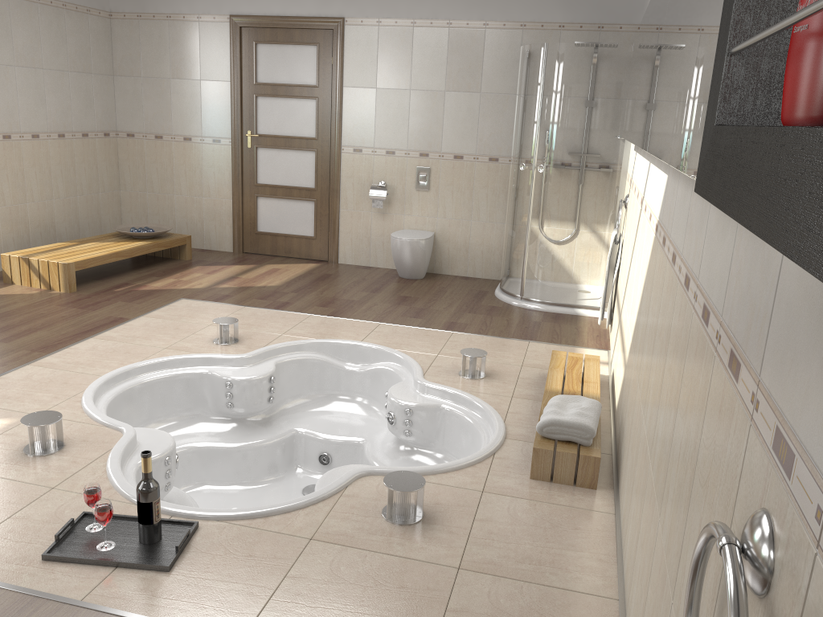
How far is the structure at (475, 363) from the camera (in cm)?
393.5
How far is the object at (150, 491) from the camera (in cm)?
226.7
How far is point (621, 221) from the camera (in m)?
4.542
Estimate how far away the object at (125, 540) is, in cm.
228.8
